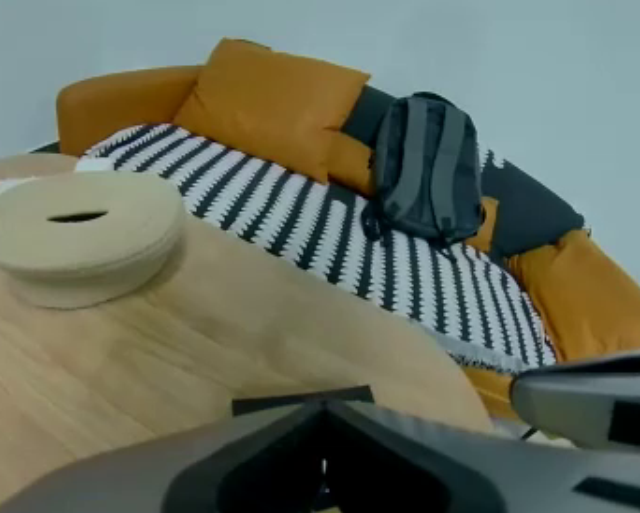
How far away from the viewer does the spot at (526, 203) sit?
87.1 cm
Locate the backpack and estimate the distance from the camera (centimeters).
(425, 165), 76.5 cm
